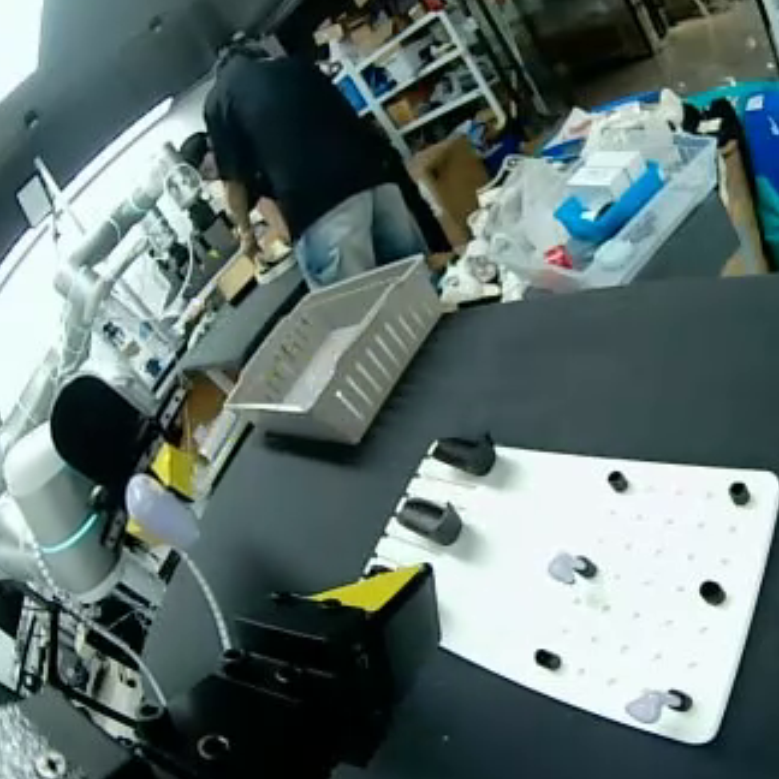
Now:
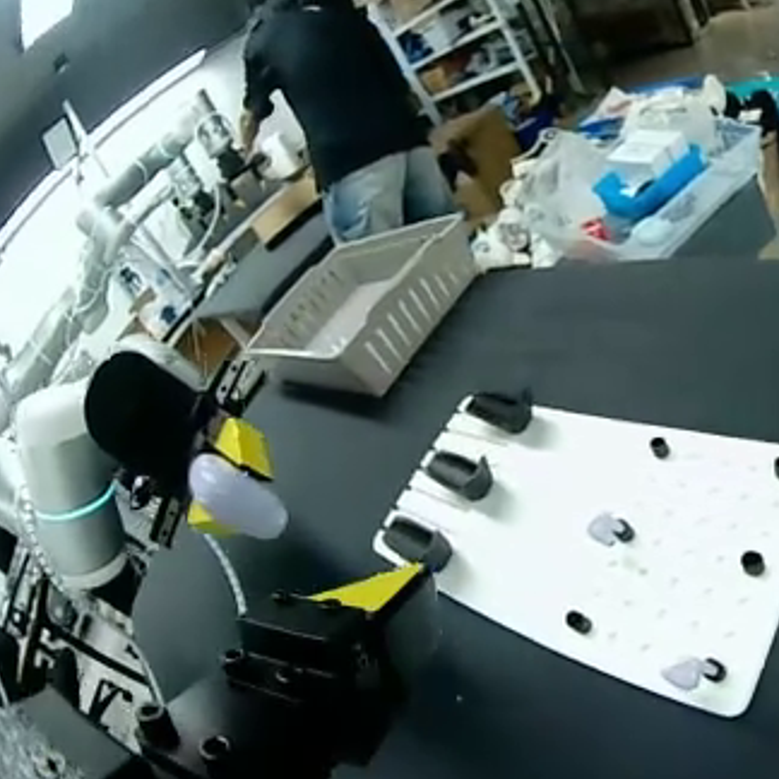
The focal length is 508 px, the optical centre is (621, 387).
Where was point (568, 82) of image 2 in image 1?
[532, 105]
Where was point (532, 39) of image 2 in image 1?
[493, 64]
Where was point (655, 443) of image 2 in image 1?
[613, 477]
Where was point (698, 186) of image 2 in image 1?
[658, 203]
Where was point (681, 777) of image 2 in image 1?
out of view
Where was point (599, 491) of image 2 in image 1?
[562, 529]
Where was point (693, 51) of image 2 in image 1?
[655, 62]
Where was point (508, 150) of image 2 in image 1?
[476, 178]
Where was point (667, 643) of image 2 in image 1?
[631, 676]
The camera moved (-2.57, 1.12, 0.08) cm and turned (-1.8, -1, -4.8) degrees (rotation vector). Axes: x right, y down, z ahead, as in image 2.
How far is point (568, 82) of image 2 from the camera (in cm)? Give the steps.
In image 1: (532, 105)
Lens distortion: too large to triangulate
Depth by eye ≈ 323.9 cm
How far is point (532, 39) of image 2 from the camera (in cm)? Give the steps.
In image 1: (493, 64)
Lens distortion: too large to triangulate
Depth by eye ≈ 283.1 cm
